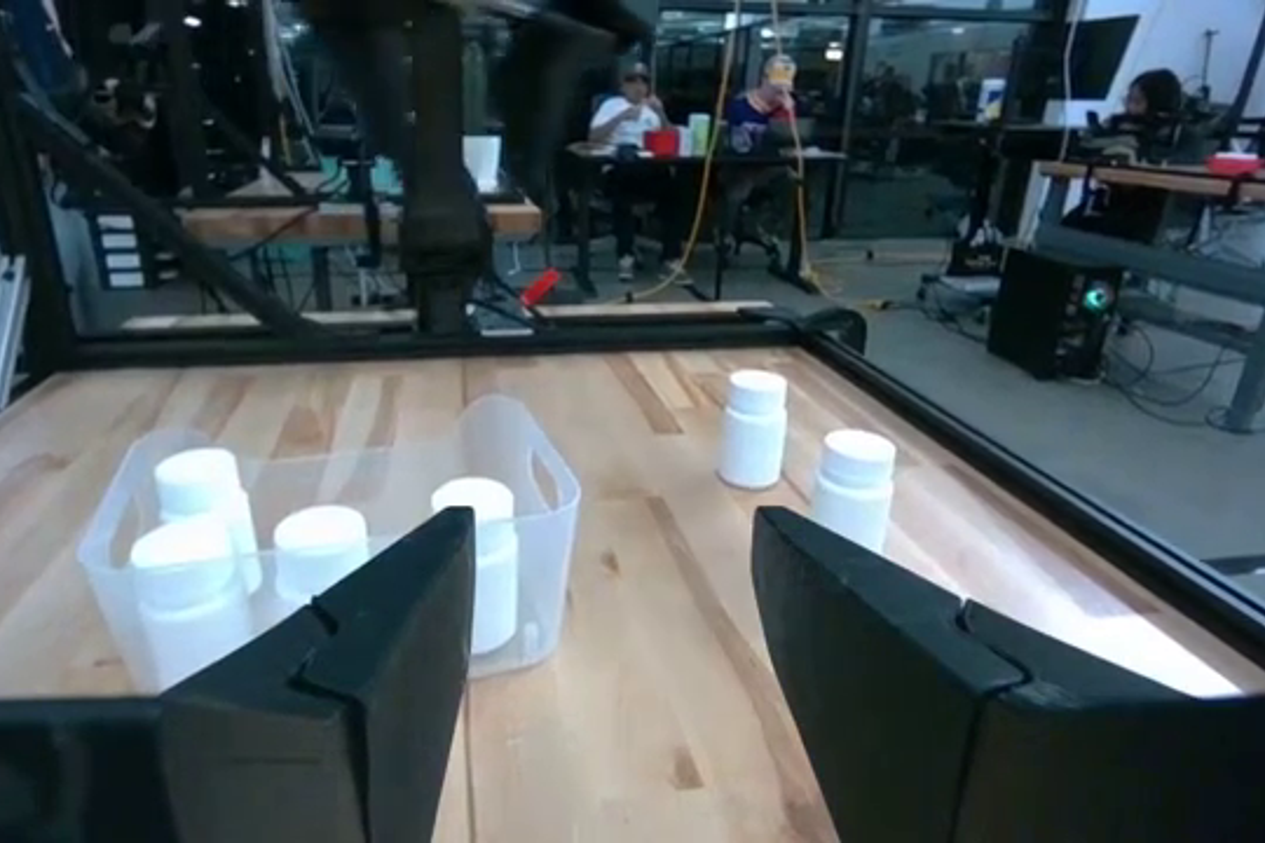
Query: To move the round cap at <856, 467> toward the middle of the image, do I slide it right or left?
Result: Left
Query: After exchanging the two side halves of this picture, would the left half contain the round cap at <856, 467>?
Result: Yes
